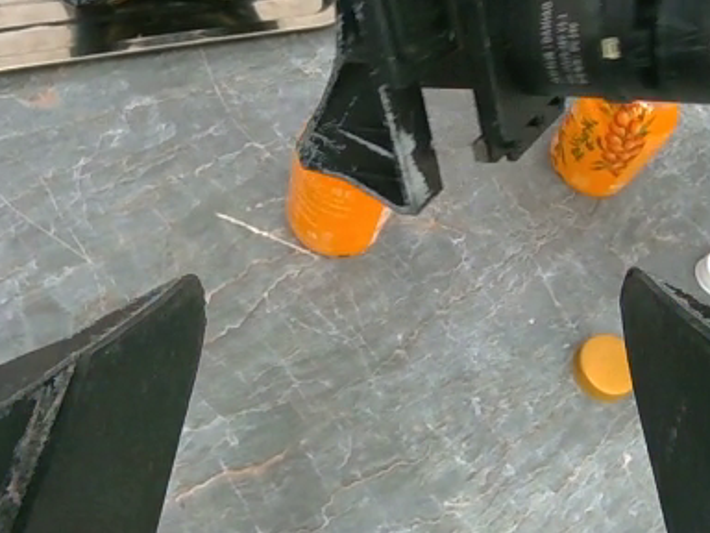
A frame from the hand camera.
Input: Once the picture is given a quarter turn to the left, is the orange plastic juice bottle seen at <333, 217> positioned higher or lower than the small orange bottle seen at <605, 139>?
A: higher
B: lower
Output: B
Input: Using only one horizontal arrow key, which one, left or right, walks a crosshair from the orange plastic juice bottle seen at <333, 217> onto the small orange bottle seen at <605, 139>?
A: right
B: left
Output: A
